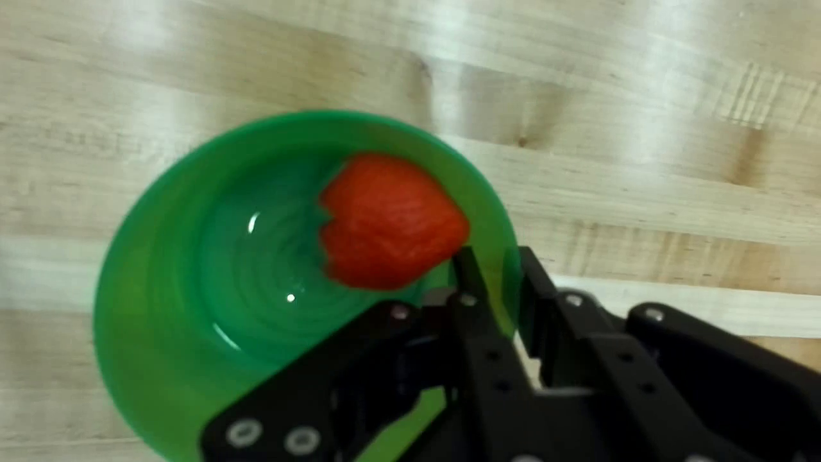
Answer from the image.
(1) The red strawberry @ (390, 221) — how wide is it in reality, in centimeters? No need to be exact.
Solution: 4
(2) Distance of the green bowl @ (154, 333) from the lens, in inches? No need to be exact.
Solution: 6
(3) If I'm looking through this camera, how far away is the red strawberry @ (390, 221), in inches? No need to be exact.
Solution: 6
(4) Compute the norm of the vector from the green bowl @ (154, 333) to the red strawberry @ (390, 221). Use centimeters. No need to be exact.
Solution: 8
